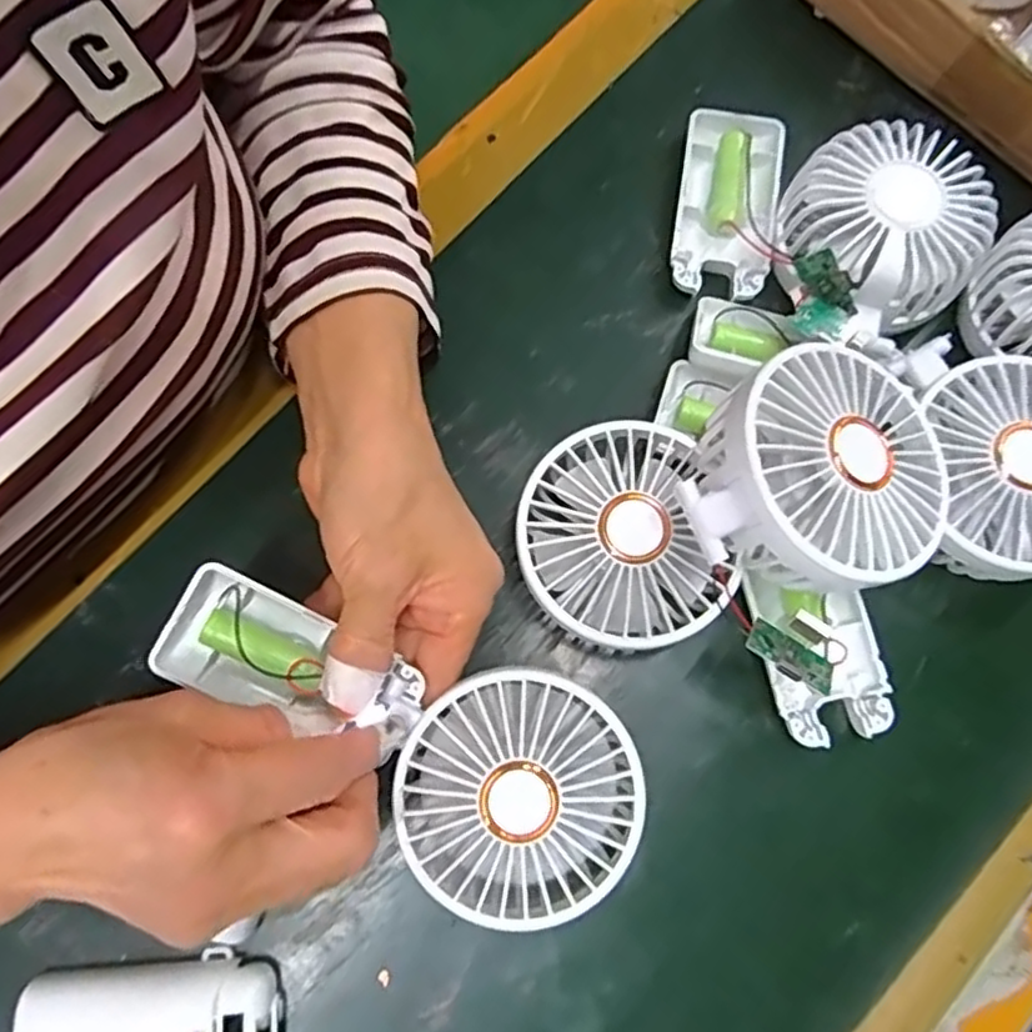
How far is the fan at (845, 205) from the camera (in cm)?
34.0
